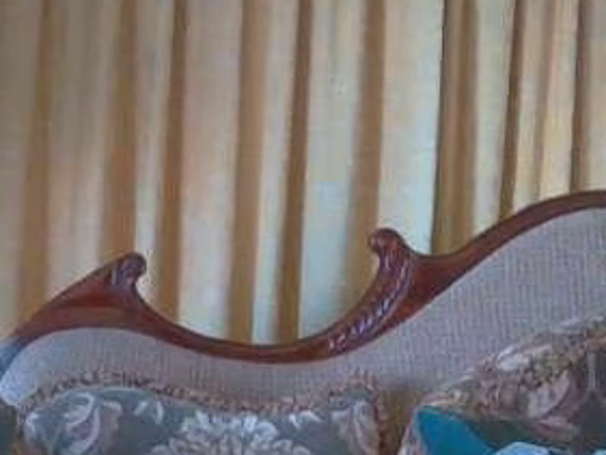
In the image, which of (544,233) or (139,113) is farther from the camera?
(139,113)

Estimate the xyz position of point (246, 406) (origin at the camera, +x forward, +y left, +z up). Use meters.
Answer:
(1.670, 0.112, -0.351)

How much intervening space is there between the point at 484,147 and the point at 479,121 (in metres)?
0.07

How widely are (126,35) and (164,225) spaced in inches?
21.21

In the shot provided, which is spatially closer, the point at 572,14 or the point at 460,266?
the point at 460,266

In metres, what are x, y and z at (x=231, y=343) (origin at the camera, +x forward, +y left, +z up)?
(1.872, 0.159, -0.256)

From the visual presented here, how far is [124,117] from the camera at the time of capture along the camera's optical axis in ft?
7.61

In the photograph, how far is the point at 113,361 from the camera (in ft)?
5.66

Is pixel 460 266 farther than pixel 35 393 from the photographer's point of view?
Yes

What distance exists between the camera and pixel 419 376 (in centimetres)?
184.5

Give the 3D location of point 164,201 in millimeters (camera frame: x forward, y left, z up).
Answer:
(2351, 387, 73)

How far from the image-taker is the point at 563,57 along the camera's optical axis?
256.1 cm

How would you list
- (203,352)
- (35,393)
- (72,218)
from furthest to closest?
(72,218)
(203,352)
(35,393)

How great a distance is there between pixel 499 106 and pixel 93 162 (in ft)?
3.82

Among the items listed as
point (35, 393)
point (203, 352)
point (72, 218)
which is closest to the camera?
point (35, 393)

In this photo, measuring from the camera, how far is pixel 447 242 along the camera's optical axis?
247.3 cm

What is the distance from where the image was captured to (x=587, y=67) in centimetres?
257.4

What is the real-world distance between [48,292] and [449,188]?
117.0 centimetres

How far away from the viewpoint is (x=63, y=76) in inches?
90.09

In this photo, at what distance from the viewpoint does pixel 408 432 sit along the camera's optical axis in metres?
1.69

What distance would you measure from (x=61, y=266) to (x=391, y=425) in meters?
1.06

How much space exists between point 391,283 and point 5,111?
3.796 feet

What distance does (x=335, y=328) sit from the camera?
1.91 metres
